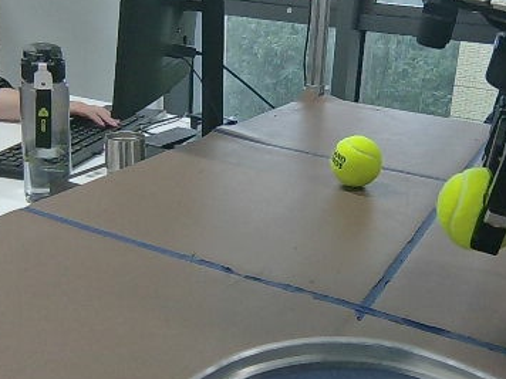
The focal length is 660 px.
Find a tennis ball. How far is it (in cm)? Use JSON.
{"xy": [356, 161], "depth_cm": 84.9}
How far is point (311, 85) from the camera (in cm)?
139.1
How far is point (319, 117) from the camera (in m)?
1.248
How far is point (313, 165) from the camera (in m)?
0.962
